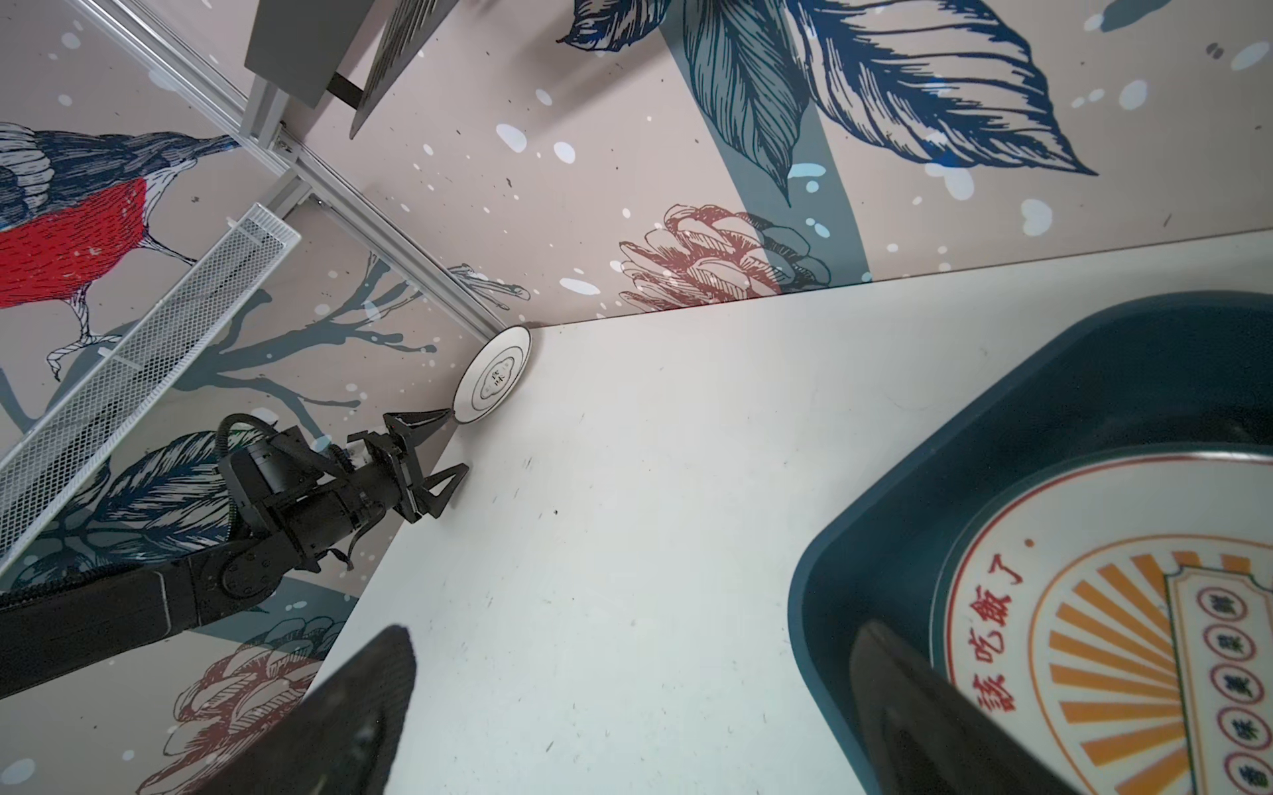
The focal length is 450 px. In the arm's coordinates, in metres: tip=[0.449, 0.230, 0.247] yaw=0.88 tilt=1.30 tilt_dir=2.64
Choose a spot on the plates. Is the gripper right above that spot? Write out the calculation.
Plates: at (1116, 620)
Spot straight below the gripper: (843, 747)
Offset right in the image ≈ 0.112 m
Offset up in the image ≈ 0.032 m
Image right, in the arm's axes = (cos(yaw), sin(yaw)) = (cos(0.88), sin(0.88)) = (0.637, 0.771)
Image up, in the arm's axes = (-sin(yaw), cos(yaw)) = (-0.771, 0.637)
Move = offset right × image right + offset up × image up = 0.112 × (0.637, 0.771) + 0.032 × (-0.771, 0.637) = (0.047, 0.107) m
Goal = tip + move = (0.449, 0.230) + (0.047, 0.107) = (0.496, 0.337) m
Distance to move = √(0.047² + 0.107²) = 0.117 m
Lined up (within 0.02 m)? 0.117 ≥ 0.02, so no
